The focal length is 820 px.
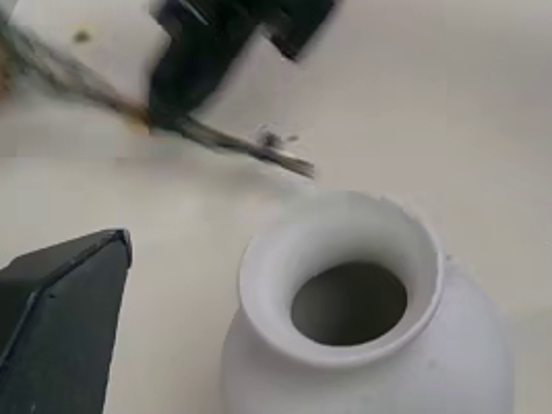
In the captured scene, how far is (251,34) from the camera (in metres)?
0.312

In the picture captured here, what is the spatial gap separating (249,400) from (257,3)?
15.8 cm

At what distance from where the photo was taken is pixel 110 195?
0.389m

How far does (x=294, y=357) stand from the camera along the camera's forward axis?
17.9cm

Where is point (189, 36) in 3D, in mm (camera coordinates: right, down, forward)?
(-33, -66, 313)

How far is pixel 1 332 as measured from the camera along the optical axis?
0.073 meters

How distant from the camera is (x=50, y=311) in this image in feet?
0.256

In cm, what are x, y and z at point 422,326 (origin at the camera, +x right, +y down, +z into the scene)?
(3.2, 2.6, 17.6)

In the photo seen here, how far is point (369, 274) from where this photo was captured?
0.198 meters

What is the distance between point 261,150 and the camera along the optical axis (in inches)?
15.06

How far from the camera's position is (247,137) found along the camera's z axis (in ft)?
1.282

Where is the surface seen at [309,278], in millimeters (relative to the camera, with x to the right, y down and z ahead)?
(8, 18, 203)

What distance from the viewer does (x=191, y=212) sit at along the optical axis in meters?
0.376
